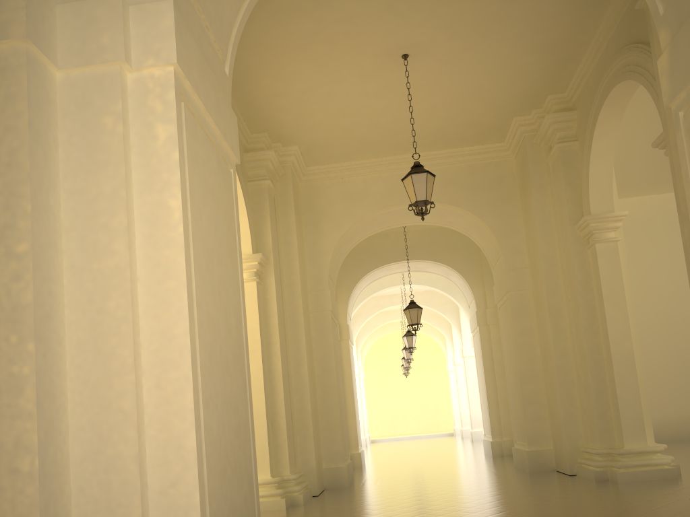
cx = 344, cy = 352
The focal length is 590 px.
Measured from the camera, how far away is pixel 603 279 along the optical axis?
9.56 metres

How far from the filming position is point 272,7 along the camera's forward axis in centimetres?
750

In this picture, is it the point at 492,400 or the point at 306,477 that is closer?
the point at 306,477

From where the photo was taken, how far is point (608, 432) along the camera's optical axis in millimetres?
9634

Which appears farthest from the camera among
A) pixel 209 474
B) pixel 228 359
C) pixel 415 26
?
pixel 415 26

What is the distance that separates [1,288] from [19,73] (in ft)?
4.03

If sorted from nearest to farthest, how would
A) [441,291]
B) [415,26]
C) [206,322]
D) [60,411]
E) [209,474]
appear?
[60,411] < [209,474] < [206,322] < [415,26] < [441,291]

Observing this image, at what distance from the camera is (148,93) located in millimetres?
3658

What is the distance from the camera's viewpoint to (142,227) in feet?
11.7

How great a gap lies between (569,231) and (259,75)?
5674 mm

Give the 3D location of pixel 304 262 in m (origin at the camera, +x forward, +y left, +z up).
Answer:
(12.11, 0.82, 1.84)

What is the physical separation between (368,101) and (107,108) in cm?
717

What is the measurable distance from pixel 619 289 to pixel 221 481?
26.2ft

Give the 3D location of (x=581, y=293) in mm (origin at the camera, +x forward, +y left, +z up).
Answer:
(9917, -3969, 988)

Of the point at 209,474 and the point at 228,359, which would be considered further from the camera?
the point at 228,359

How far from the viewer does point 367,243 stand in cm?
1678

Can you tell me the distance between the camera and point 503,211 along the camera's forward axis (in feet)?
39.3

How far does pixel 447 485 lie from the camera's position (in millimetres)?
10535

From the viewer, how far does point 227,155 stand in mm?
4798

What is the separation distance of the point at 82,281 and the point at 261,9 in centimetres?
570

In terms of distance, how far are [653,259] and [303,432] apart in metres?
11.2

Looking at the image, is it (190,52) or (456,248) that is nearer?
(190,52)

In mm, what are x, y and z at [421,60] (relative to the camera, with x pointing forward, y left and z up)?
(8906, -1154, 4416)
